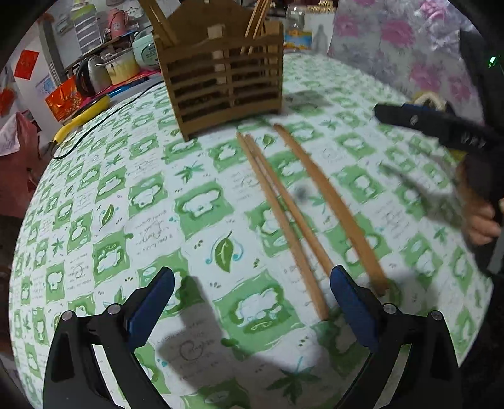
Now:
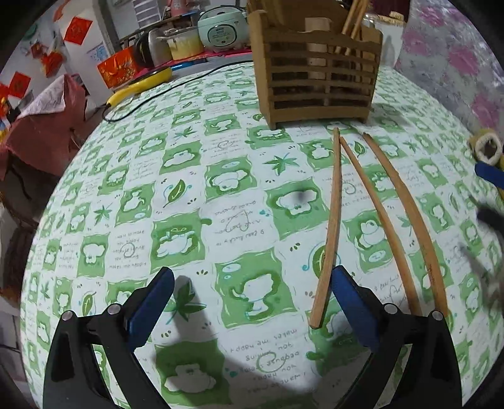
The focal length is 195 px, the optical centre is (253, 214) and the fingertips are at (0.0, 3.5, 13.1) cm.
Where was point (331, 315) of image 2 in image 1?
[238, 302]
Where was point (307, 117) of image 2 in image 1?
[218, 122]
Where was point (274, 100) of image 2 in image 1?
[181, 114]
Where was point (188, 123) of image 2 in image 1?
[117, 150]
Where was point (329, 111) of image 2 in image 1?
[237, 111]
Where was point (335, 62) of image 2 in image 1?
[235, 63]
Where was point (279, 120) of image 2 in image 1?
[191, 132]
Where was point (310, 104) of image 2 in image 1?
[217, 109]
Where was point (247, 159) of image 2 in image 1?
[161, 175]
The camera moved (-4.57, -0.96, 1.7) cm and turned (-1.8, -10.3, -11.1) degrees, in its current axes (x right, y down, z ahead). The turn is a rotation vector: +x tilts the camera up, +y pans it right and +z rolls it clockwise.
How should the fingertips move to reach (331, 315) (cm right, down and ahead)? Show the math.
Match in image 1: (238, 302)
Lens distortion: too large to triangulate
Depth by eye ≈ 9.8 cm
Right of the camera ≈ 4.7 cm
Down from the camera ≈ 6.1 cm
From the fingertips = (right, down, depth) − fingertips = (4.7, 6.1, 9.8) − (0.0, 3.5, 13.1) = (4.7, 2.6, -3.3) cm
Between the fingers? maybe
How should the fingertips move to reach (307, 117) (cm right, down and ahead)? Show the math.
Match in image 1: (218, 122)
Lens distortion: too large to triangulate
Depth by eye ≈ 20.0 cm
Right of the camera ≈ 6.4 cm
Down from the camera ≈ -11.3 cm
From the fingertips = (right, down, depth) − fingertips = (6.4, -11.3, 20.0) − (0.0, 3.5, 13.1) = (6.4, -14.8, 6.9) cm
Between the fingers? no
